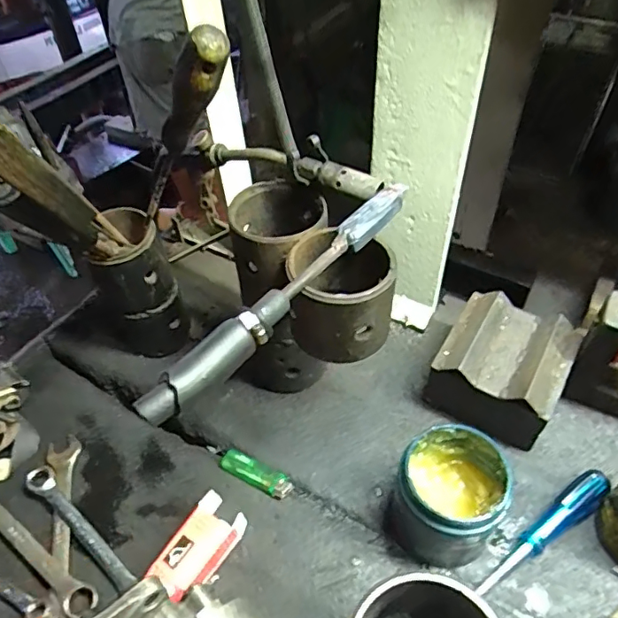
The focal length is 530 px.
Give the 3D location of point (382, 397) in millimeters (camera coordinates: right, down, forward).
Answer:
(84, 101, 599)

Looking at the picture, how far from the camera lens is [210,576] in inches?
19.01

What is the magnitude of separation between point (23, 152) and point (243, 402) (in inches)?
15.68

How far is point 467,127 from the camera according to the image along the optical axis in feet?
2.06

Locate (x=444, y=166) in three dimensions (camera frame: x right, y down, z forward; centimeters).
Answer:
(17.4, -18.3, 67.6)

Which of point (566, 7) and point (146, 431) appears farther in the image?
point (566, 7)

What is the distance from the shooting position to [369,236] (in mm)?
424

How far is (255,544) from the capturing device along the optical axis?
0.50 meters

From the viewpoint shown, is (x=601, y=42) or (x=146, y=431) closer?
(x=146, y=431)

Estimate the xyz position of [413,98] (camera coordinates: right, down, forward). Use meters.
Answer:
(0.126, -0.256, 0.642)

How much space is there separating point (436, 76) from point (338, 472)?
1.495 feet

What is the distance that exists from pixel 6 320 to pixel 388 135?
1.97 meters

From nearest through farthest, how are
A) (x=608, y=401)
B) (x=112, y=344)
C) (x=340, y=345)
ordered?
(x=340, y=345)
(x=608, y=401)
(x=112, y=344)

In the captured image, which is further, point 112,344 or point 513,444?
point 112,344

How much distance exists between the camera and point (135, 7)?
55.79 inches

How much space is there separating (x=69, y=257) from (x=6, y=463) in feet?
6.28

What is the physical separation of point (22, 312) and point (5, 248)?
421mm

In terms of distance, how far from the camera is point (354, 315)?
404 millimetres

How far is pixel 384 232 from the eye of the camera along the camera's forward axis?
800mm

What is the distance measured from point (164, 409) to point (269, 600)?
245mm

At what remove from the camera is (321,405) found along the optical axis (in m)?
0.60

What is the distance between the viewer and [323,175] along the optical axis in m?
0.46

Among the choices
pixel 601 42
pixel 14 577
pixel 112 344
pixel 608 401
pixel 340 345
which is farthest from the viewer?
pixel 601 42
